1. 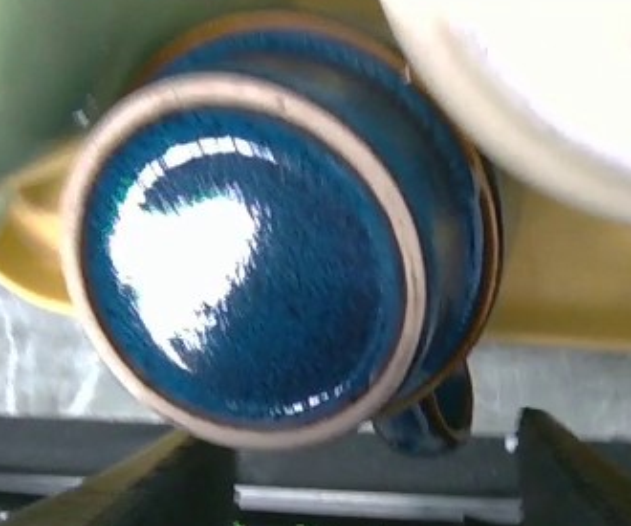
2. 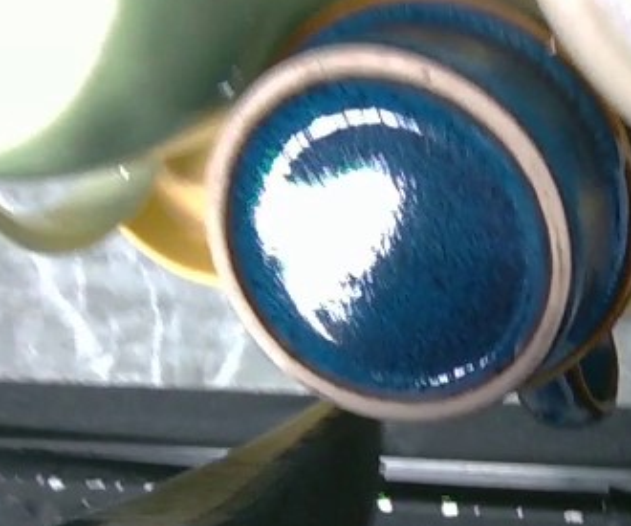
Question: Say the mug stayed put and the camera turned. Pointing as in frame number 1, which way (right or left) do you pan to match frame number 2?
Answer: left

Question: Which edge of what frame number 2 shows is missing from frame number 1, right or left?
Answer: left

